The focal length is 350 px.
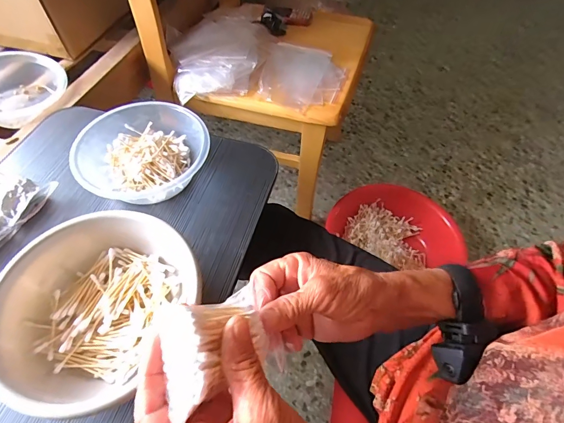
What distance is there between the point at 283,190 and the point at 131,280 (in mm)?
752

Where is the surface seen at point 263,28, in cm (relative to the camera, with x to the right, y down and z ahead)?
(-4.5, -42.9, 82.8)

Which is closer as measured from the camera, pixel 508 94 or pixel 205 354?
pixel 205 354

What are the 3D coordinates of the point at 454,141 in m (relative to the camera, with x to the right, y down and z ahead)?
(0.605, -0.247, 1.253)

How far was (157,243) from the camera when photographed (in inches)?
15.32

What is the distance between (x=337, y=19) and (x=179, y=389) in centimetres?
91.4

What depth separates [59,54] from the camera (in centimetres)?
71.2

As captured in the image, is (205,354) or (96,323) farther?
(96,323)

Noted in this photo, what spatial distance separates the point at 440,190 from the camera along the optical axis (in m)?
1.123

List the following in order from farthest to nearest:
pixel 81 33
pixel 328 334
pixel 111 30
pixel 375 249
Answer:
1. pixel 375 249
2. pixel 111 30
3. pixel 81 33
4. pixel 328 334

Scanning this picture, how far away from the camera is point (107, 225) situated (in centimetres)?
37.8

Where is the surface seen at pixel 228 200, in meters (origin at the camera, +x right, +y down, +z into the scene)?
(-0.072, -0.015, 0.473)

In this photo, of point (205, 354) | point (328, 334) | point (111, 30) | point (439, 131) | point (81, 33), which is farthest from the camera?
point (439, 131)

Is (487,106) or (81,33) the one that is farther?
(487,106)

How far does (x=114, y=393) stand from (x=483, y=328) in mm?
329

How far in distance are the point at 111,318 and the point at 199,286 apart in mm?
100

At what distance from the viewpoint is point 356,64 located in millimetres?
785

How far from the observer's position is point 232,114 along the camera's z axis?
0.753 m

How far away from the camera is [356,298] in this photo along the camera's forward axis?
28.3 centimetres

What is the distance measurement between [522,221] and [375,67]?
32.59 inches

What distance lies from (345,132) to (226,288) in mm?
977

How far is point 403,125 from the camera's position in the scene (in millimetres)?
1305

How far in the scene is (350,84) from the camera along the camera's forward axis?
29.07 inches
